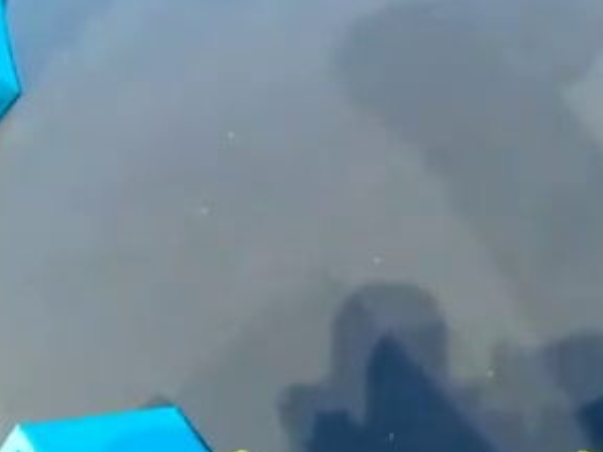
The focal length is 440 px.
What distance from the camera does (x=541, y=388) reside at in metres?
0.227

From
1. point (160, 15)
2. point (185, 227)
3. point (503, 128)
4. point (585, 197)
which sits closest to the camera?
point (585, 197)

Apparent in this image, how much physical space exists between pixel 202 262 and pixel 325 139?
12.1 centimetres

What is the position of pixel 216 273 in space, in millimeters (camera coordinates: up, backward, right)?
(-31, -301, -59)

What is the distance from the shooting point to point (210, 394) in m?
0.278

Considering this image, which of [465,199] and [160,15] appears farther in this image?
[160,15]

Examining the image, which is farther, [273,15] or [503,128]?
[273,15]

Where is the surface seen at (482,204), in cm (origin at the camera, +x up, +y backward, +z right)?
(1.6, -27.0, 11.6)

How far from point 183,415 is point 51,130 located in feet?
1.017

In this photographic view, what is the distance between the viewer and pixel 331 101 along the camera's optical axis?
1.049ft

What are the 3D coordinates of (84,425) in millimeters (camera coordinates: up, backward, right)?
(-94, -194, -119)

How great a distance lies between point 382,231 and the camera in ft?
0.922

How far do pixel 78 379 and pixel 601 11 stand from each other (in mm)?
538

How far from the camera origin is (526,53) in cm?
29.8

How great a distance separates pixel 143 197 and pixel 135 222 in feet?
0.067

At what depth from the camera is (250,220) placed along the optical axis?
1.003 feet

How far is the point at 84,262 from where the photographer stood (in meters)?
0.335

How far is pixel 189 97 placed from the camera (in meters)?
0.355

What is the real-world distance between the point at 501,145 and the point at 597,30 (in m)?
0.160

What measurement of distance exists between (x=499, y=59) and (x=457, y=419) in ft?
0.865

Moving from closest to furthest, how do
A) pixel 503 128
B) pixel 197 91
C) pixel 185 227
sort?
pixel 503 128, pixel 185 227, pixel 197 91

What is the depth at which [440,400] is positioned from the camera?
0.790 feet
